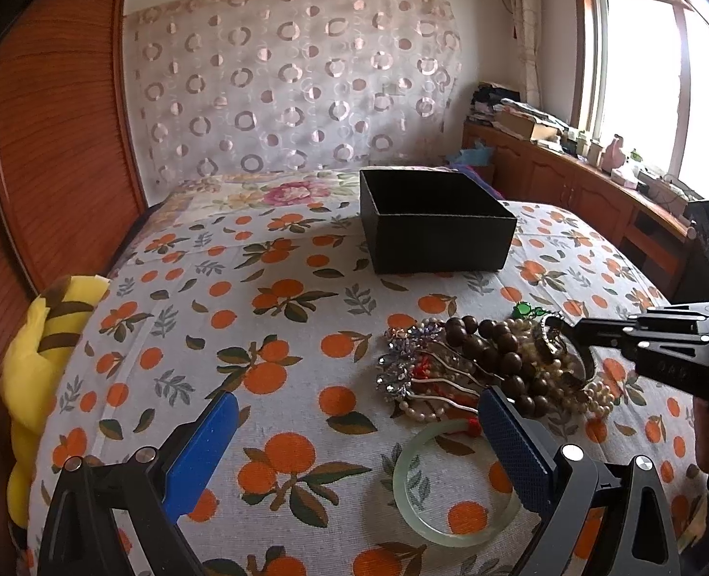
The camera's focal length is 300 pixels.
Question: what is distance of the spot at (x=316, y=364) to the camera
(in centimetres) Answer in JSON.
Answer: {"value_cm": 18.4}

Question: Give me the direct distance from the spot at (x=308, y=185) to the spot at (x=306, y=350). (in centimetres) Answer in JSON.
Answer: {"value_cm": 111.8}

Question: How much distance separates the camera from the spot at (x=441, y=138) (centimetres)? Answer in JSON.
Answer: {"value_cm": 199.8}

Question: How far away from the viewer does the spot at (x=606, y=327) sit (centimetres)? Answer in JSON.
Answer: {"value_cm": 15.2}

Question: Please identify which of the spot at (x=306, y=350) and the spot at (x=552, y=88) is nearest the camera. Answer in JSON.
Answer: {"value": "spot at (x=306, y=350)"}

